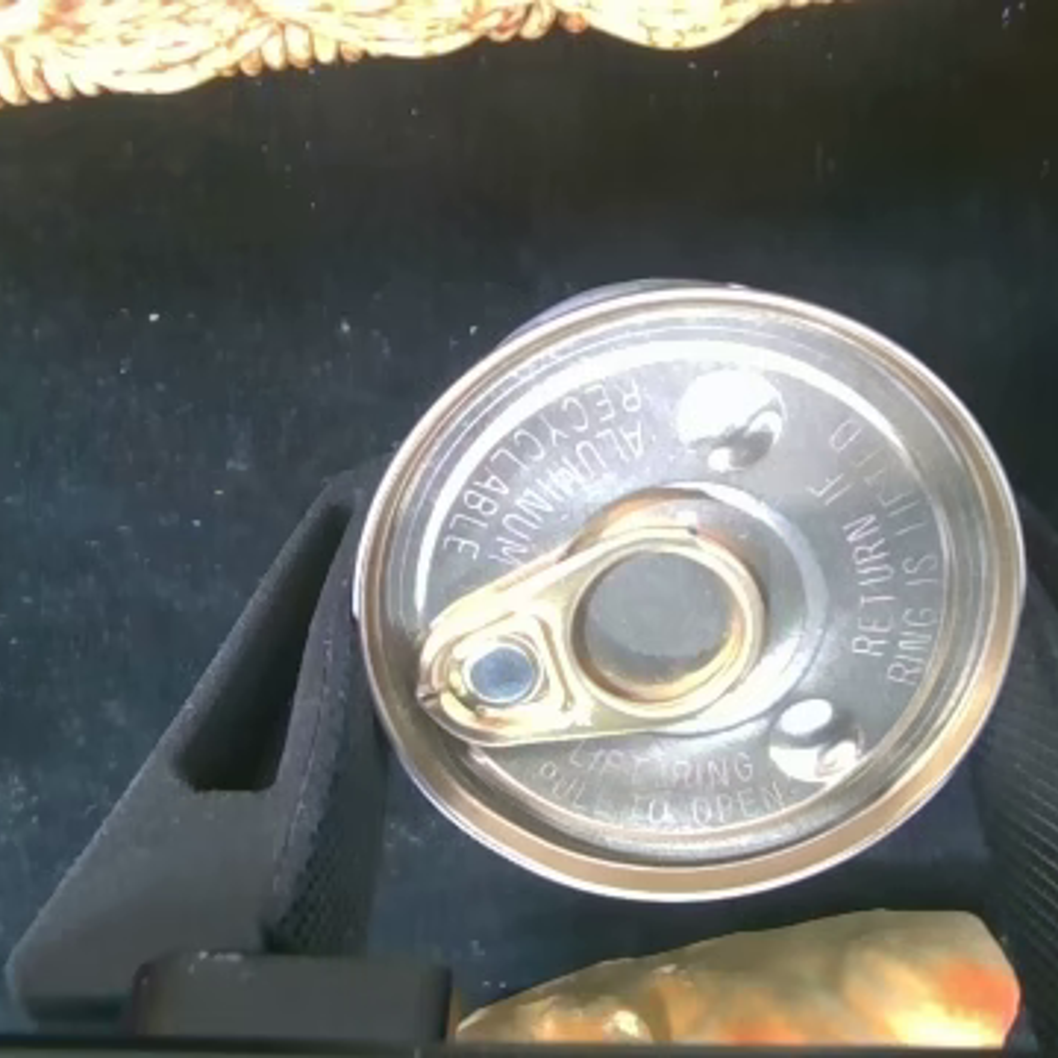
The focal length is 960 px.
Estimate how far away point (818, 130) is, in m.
0.107
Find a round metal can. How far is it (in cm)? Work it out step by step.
Pixel: (692, 577)
Endpoints: (400, 449), (973, 735)
Size in the image = sqrt((973 - 400)^2 + (735 - 449)^2) = 640 px
True size ≈ 6.9 cm
Distance = focal length * true size / size in the image = 960 * 6.9 / 640 = 10.3 cm
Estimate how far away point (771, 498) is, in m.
0.099
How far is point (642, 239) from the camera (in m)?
0.110
